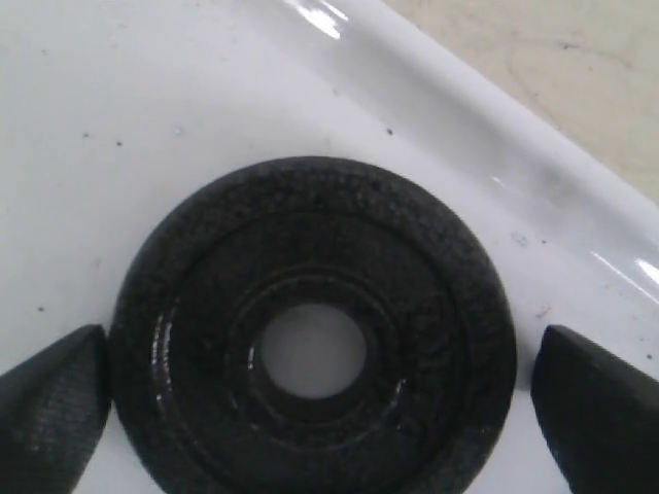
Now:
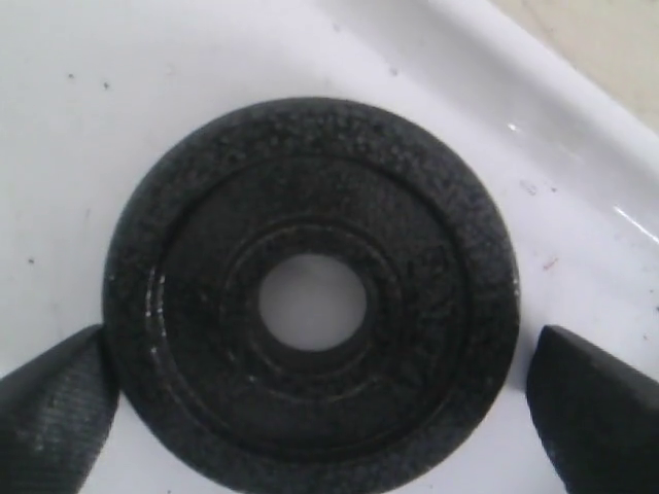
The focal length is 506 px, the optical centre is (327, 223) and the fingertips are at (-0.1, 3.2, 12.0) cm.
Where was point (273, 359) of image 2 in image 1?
[275, 407]
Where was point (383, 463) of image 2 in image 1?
out of view
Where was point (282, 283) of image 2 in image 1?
[285, 333]
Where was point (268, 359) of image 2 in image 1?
[270, 407]
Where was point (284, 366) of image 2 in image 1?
[286, 414]
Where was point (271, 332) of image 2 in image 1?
[273, 381]
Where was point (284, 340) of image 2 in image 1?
[286, 388]
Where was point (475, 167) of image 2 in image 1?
[467, 223]
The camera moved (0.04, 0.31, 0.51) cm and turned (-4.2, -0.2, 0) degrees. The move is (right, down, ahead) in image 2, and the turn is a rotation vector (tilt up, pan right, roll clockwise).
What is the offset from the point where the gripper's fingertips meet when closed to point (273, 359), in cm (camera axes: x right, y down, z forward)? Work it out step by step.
Match in image 1: (275, 407)
Lens distortion: small
Corrected for the turn = (275, 407) rotated by (4.2, 0.2, 0) degrees = (278, 366)
Shift in y = 366 - 359 = 7 px, too small to triangulate
Estimated depth ≈ 10.1 cm
Right of the camera = (x - centre x) × depth / focal length = (273 - 327) × 10.1 / 506 = -1.1 cm
Down from the camera = (y - centre y) × depth / focal length = (359 - 223) × 10.1 / 506 = 2.7 cm
From the fingertips = (right, down, depth) - fingertips = (-1.1, 2.7, 10.1) - (-0.1, 3.2, 12.0) = (-1.0, -0.5, -1.9) cm
Would the fingertips close on that exact spot? maybe
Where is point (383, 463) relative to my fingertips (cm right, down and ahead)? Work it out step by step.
Match in image 1: out of view, so can't triangulate
Estimated depth ≈ 10.3 cm
Right of the camera = (x - centre x) × depth / focal length = (383 - 327) × 10.3 / 506 = 1.1 cm
Down from the camera = (y - centre y) × depth / focal length = (463 - 223) × 10.3 / 506 = 4.9 cm
From the fingertips = (right, down, depth) - fingertips = (1.1, 4.9, 10.3) - (-0.1, 3.2, 12.0) = (1.2, 1.7, -1.7) cm
Would the fingertips close on that exact spot? yes
